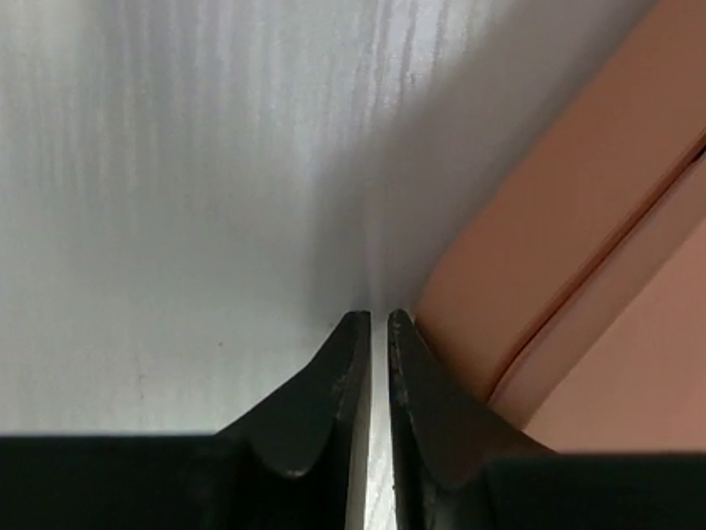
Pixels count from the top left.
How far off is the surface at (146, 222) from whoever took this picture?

Approximately 12.9 centimeters.

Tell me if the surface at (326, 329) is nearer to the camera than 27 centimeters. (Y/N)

Y.

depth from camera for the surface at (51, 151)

Approximately 11.9 centimeters.

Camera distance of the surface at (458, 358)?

Approximately 12.6 centimeters.

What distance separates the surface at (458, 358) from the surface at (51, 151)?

Approximately 8.4 centimeters.

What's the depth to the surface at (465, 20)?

Approximately 12.6 centimeters.

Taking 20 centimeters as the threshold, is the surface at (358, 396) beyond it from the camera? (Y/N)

N.

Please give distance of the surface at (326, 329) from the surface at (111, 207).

Approximately 5.3 centimeters.

